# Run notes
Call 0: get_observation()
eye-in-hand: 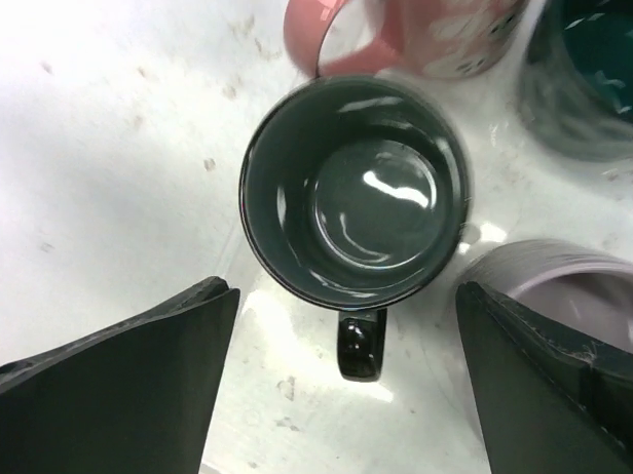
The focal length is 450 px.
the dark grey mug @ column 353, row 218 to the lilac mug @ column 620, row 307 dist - 14.9 cm
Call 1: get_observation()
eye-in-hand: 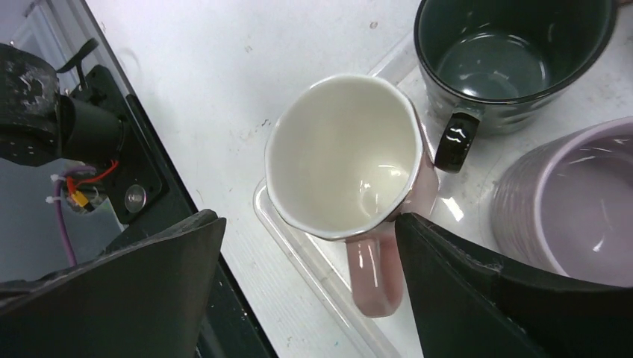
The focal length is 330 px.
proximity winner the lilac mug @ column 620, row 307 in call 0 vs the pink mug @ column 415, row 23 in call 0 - the pink mug
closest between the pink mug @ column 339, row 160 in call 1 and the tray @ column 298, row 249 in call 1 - the pink mug
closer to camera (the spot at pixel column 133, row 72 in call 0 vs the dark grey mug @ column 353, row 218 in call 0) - the dark grey mug @ column 353, row 218 in call 0
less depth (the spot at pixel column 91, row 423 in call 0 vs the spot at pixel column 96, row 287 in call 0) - the spot at pixel column 91, row 423 in call 0
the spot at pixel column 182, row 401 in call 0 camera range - 11.1 cm
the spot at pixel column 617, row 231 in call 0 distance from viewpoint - 22.3 cm
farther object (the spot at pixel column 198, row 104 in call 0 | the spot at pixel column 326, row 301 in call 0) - the spot at pixel column 198, row 104 in call 0
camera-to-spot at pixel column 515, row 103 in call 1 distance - 15.9 cm
